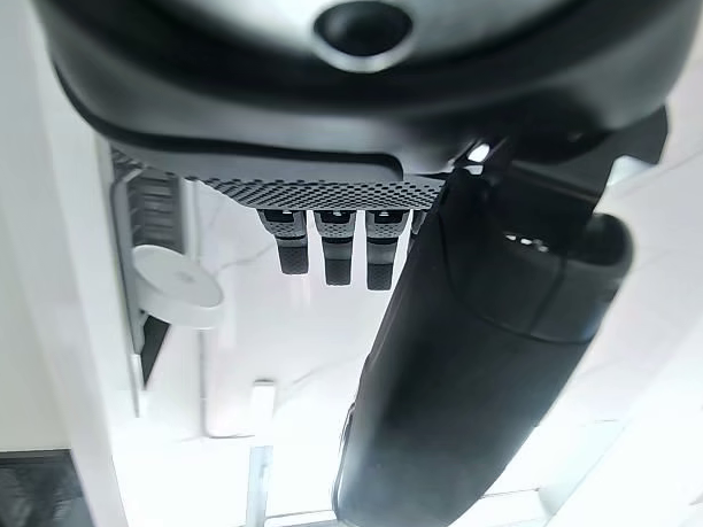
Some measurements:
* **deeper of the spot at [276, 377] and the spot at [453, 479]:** The spot at [276, 377]
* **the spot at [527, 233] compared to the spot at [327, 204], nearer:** The spot at [527, 233]
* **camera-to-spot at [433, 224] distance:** 6 centimetres
